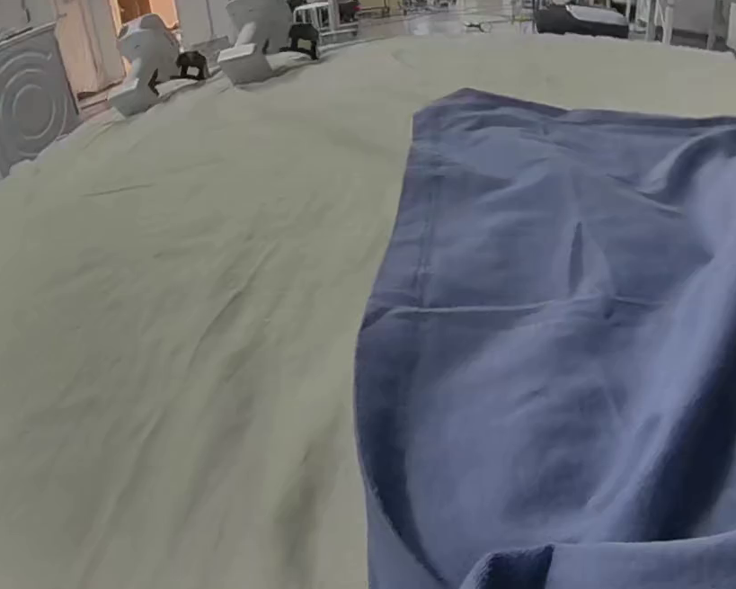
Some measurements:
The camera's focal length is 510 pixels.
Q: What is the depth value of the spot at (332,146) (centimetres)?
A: 39.5 cm
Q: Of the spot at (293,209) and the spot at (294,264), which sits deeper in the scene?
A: the spot at (293,209)
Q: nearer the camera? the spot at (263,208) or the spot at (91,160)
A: the spot at (263,208)
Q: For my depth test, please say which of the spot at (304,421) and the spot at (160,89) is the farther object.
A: the spot at (160,89)
